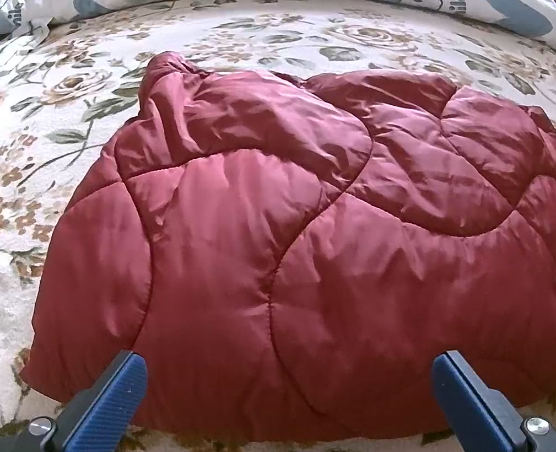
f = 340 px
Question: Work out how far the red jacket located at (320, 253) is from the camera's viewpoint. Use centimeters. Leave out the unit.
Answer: 17.3

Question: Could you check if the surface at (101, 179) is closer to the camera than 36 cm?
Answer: Yes

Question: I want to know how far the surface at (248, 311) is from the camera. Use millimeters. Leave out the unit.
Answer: 157

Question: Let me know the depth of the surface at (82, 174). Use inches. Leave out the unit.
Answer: 14.1

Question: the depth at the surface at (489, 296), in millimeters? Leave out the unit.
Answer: 160

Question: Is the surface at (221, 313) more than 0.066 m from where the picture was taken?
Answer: Yes

